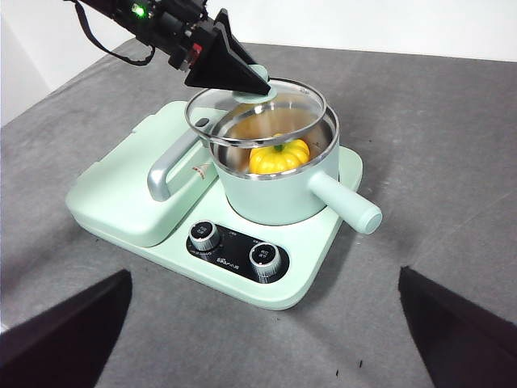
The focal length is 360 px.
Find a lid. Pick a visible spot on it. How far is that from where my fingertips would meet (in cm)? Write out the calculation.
Where the fingertips would meet: pixel (267, 280), depth ≈ 12.3 cm
Lid: pixel (254, 123), depth ≈ 42.1 cm
Ahead = object depth − fingertip depth = 42.1 − 12.3 = 29.8 cm
Right of the fingertips ≈ -1.4 cm
Down from the fingertips ≈ -11.0 cm
Distance = √(ahead² + right² + down²) = √(29.8² + (-1.4)² + (-11.0)²) = 31.8 cm
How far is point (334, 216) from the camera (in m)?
0.44
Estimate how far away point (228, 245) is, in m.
0.43
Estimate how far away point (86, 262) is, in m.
0.52
